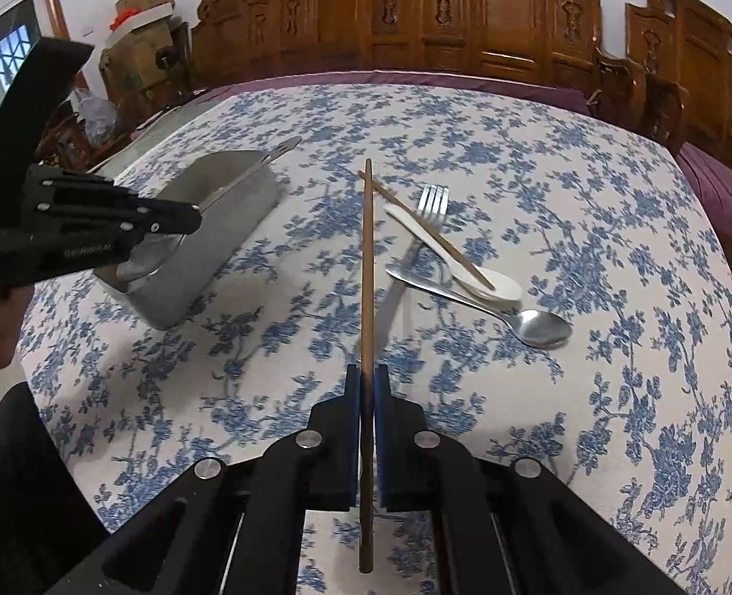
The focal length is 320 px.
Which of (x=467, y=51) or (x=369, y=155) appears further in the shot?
(x=467, y=51)

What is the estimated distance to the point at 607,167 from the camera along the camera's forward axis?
32.7 centimetres

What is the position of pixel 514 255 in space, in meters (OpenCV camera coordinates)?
(0.125, -0.036, 0.251)

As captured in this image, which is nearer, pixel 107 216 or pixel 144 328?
pixel 107 216

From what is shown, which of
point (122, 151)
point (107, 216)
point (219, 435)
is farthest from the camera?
point (122, 151)

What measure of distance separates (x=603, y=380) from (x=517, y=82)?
1.12m

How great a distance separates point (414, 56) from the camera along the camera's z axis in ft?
3.26

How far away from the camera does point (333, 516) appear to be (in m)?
0.15

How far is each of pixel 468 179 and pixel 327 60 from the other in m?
1.26

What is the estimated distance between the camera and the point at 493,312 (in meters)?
0.22

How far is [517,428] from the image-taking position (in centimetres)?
16.9

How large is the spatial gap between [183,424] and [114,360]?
0.393 ft

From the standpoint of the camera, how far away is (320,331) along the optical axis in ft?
0.76

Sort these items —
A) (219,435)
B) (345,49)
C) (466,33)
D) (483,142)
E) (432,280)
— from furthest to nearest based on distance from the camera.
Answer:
1. (345,49)
2. (466,33)
3. (483,142)
4. (432,280)
5. (219,435)

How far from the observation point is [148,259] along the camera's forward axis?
180 mm

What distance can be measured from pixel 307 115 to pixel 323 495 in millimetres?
589

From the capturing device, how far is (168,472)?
172 mm

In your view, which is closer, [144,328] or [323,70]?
[144,328]

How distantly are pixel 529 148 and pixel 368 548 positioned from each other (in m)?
0.45

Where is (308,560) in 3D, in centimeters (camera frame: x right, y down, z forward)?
(-3.2, 14.8, 13.6)

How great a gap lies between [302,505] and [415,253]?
0.23m

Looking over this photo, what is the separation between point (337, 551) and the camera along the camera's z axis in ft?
0.46

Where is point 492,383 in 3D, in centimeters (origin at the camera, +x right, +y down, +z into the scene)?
(8.0, 5.4, 19.0)
